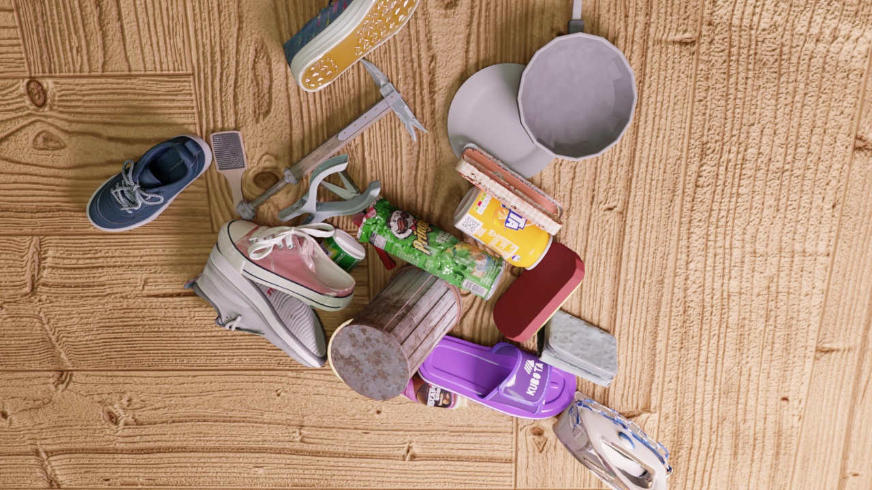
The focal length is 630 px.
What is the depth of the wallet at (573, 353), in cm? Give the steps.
Edges: (537, 332), (617, 369)
Physical size across the view ≈ 14.3 cm
Apparent size = √((617 - 537)² + (369 - 332)²) = 88 px
Depth = focal length × physical size / apparent size = 630 × 14.3 / 88 = 102.4 cm
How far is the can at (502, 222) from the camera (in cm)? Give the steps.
Edges: (460, 202), (543, 257)
Physical size across the view ≈ 15.4 cm
Apparent size = √((543 - 460)² + (257 - 202)²) = 100 px
Depth = focal length × physical size / apparent size = 630 × 15.4 / 100 = 97.0 cm
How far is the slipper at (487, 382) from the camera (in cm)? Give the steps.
Edges: (433, 349), (568, 405)
Physical size across the view ≈ 23.6 cm
Apparent size = √((568 - 433)² + (405 - 349)²) = 146 px
Depth = focal length × physical size / apparent size = 630 × 23.6 / 146 = 101.8 cm
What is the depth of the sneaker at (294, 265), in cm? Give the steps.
Edges: (222, 226), (355, 283)
Physical size across the view ≈ 21.5 cm
Apparent size = √((355 - 222)² + (283 - 226)²) = 145 px
Depth = focal length × physical size / apparent size = 630 × 21.5 / 145 = 93.4 cm
